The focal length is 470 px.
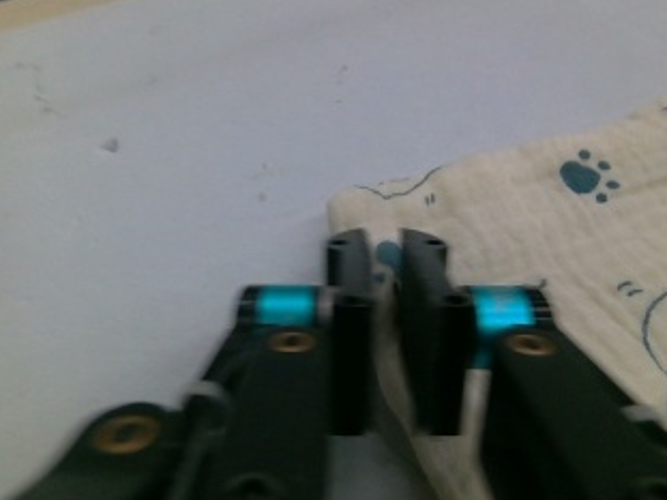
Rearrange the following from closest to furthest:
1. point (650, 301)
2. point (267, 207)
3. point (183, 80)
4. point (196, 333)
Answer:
point (650, 301) → point (196, 333) → point (267, 207) → point (183, 80)

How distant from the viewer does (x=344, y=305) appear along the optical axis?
0.074 metres

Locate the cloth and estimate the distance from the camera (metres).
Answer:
[633, 207], 0.128 metres

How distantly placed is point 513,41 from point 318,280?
121 mm

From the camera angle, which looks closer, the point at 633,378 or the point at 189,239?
the point at 633,378

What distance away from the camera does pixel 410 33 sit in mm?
180

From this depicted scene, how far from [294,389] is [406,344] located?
0.036 meters

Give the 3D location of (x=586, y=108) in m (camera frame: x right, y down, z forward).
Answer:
(0.083, -0.046, 0.151)

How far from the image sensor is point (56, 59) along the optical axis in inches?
7.46

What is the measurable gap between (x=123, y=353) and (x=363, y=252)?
0.070 m

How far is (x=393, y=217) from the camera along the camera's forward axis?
0.118 metres

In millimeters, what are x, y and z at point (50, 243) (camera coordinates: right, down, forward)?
(-84, -2, 138)

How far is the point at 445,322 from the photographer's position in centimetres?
7.3

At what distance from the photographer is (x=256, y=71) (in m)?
0.174

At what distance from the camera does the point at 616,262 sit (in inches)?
4.02

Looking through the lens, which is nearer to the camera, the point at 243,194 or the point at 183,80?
the point at 243,194

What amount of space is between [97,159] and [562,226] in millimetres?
143

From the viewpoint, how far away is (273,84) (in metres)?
0.169
